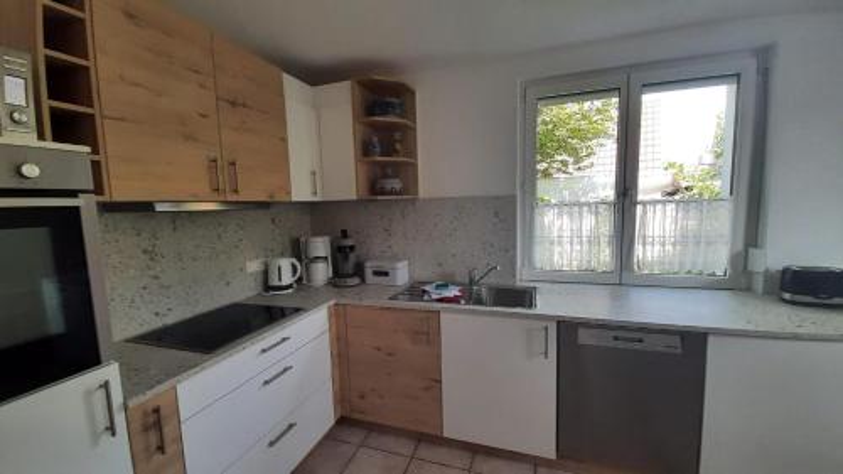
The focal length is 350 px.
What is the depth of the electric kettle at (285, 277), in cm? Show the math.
Edges: (282, 256), (282, 293)
Actual size ≈ 21.7 cm
Apparent size = 293 - 256 = 37 px
Distance = focal length × actual size / apparent size = 350 × 21.7 / 37 = 205.3 cm
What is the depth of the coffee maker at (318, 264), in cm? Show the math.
Edges: (315, 235), (316, 286)
Actual size ≈ 32.8 cm
Apparent size = √((316 - 315)² + (286 - 235)²) = 51 px
Distance = focal length × actual size / apparent size = 350 × 32.8 / 51 = 225.1 cm
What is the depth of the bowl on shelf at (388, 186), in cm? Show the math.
Edges: (374, 186), (403, 186)
Actual size ≈ 18.6 cm
Apparent size = 403 - 374 = 29 px
Distance = focal length × actual size / apparent size = 350 × 18.6 / 29 = 224.5 cm
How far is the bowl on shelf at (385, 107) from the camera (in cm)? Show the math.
Edges: (365, 106), (404, 106)
Actual size ≈ 23.1 cm
Apparent size = 404 - 365 = 39 px
Distance = focal length × actual size / apparent size = 350 × 23.1 / 39 = 207.3 cm
